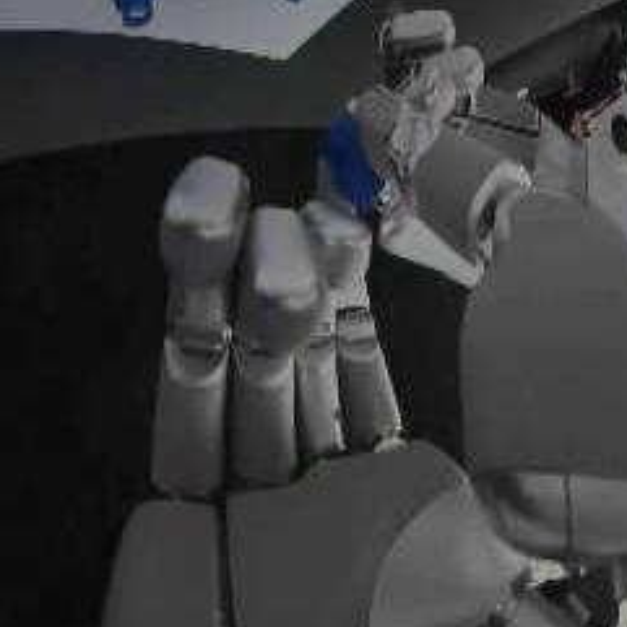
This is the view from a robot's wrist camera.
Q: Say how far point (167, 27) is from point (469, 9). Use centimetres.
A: I'd say 31.6 centimetres.
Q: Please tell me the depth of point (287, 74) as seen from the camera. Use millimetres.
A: Roughly 329 millimetres.
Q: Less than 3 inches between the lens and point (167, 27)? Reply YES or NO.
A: NO
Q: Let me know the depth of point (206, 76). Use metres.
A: That's 0.273 metres.
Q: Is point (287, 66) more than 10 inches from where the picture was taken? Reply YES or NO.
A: YES
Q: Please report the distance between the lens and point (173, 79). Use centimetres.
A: 25.4 centimetres from the camera.
